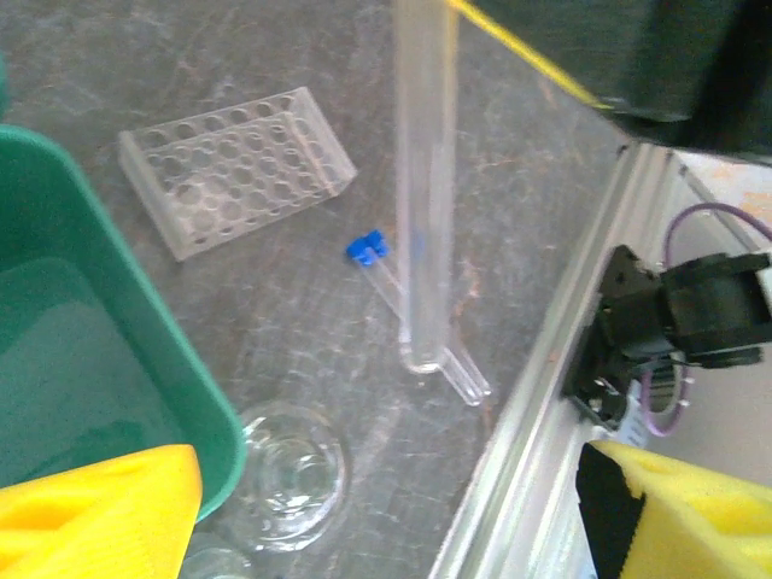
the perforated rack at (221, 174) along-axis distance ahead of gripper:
256 millimetres
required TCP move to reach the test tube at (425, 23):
right by 9 millimetres, up by 81 millimetres and forward by 64 millimetres
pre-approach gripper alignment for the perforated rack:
left by 114 millimetres and up by 2 millimetres
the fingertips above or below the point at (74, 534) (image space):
above
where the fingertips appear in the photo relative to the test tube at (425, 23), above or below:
below
